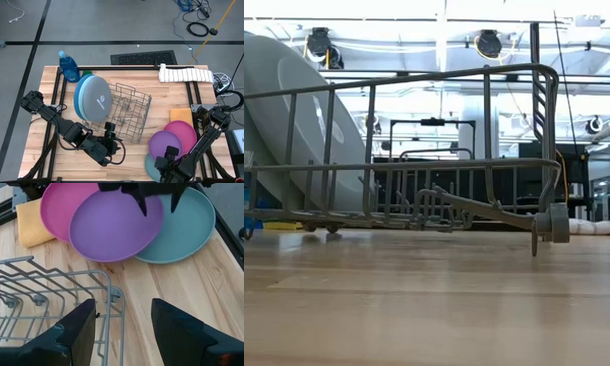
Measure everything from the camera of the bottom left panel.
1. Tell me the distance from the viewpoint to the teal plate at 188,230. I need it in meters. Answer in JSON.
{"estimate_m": 0.394}
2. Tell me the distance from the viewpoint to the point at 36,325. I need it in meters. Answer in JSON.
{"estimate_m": 0.394}
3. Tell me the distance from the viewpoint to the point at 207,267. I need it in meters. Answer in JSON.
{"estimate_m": 0.353}
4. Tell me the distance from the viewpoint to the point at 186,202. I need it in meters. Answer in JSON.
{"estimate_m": 0.422}
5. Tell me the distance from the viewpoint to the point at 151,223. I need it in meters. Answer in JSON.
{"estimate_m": 0.378}
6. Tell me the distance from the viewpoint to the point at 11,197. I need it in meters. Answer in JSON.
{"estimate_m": 0.602}
